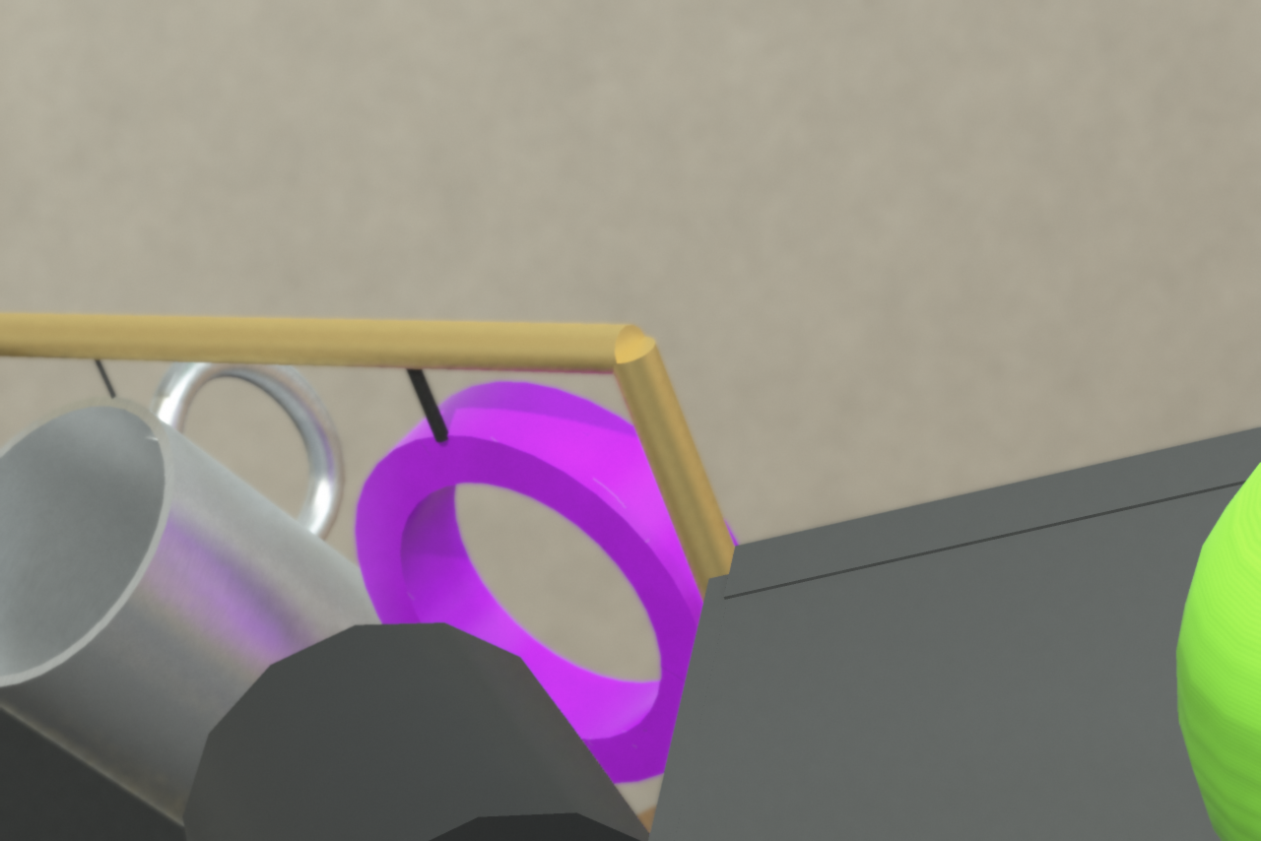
**Question:** Checking: how far is the mug seen at (188, 590) from my camera right now in cm?
**Answer:** 99 centimeters

**Question:** As seen in the photo, which lies farther from the camera: the spot at (567, 310) or the spot at (557, 335)?
**Answer:** the spot at (567, 310)

**Question:** Is the distance from the camera to the spot at (222, 696) greater than the distance to the spot at (1188, 391)?
**Answer:** no

**Question:** How far apart, point to point, are the spot at (557, 335) and the mug seen at (188, 590) in cm?
**Answer:** 14 centimeters

